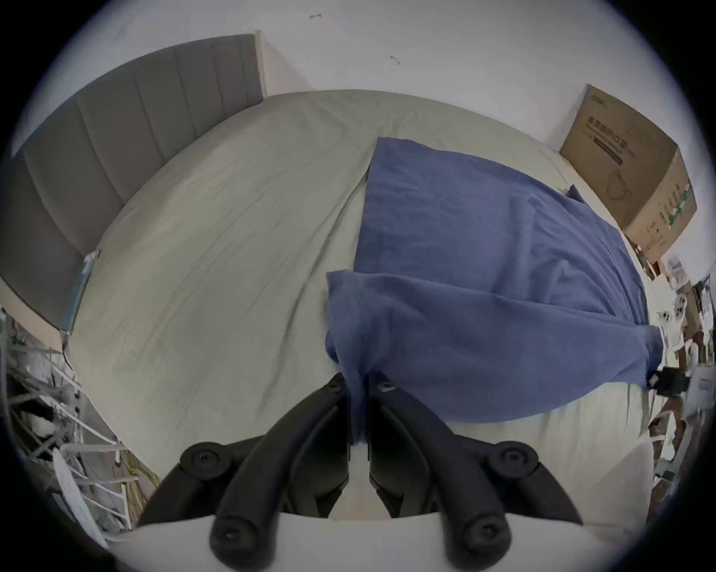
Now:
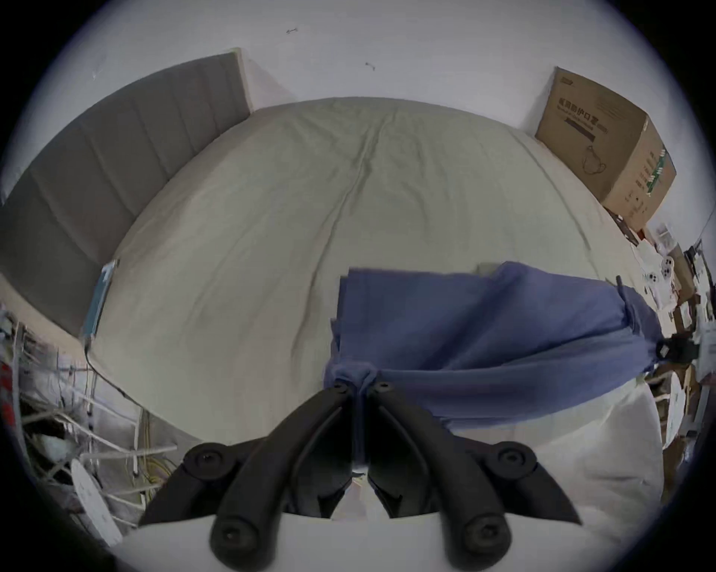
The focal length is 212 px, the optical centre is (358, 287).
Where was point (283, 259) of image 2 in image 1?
[262, 273]
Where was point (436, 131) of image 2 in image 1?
[460, 133]
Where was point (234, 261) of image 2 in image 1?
[207, 268]
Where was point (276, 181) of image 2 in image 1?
[271, 172]
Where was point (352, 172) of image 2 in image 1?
[363, 169]
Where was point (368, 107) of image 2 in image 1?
[387, 102]
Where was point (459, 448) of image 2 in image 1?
on the gripper
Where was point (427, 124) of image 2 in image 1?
[450, 125]
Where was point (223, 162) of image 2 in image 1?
[222, 147]
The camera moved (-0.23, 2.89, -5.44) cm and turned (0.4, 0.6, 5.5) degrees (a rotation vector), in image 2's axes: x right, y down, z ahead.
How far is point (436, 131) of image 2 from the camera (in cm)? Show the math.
Match in image 1: (460, 133)
Lens distortion: too large to triangulate
Depth ≈ 45.5 cm
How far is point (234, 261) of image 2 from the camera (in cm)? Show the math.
Match in image 1: (207, 268)
Lens distortion: too large to triangulate
Depth ≈ 22.9 cm
